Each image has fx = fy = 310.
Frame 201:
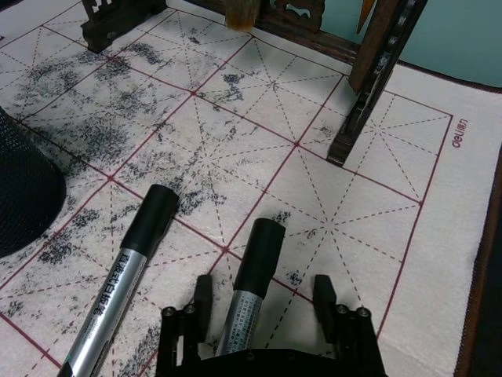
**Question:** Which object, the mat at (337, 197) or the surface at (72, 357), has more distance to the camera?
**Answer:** The mat at (337, 197).

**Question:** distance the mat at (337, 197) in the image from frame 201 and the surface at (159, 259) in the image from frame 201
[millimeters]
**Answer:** 125 mm.

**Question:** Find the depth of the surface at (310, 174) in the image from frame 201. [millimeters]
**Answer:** 224 mm.

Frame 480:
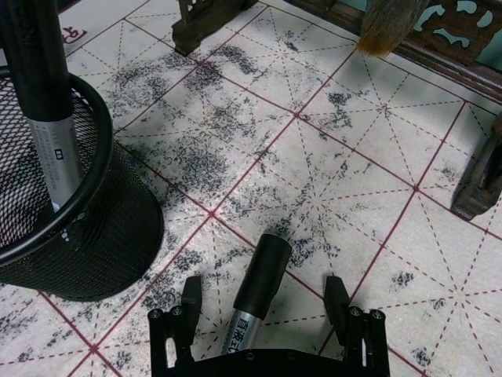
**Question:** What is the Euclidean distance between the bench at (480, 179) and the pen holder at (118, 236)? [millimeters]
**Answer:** 211 mm.

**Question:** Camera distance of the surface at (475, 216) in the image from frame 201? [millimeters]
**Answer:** 207 mm.

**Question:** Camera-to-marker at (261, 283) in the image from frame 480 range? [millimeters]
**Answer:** 167 mm.

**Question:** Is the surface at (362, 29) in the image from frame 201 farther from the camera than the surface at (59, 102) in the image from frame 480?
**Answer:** Yes.

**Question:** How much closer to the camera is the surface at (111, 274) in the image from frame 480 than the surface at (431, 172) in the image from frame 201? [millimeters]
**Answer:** 67 mm.

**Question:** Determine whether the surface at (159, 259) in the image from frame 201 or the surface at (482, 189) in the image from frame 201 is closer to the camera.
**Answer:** The surface at (159, 259) in the image from frame 201.

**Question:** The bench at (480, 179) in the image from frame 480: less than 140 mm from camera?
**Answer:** No.

